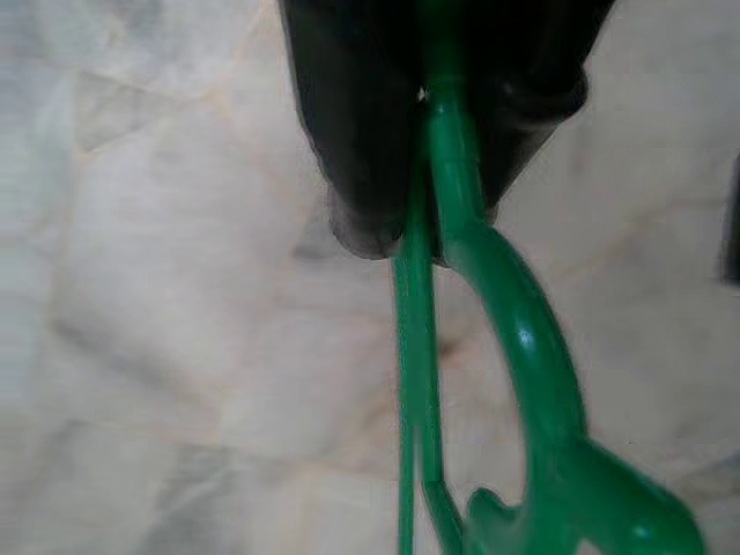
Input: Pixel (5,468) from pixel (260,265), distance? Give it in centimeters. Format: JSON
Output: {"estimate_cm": 54.5}
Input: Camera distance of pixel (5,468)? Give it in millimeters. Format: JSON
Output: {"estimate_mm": 720}
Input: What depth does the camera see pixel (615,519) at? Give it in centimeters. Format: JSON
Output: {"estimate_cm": 4.4}
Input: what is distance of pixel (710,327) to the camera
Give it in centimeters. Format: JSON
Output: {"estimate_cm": 80.1}
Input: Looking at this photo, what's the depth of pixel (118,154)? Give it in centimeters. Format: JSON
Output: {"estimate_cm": 59.1}
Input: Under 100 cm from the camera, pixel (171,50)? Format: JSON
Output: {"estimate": true}
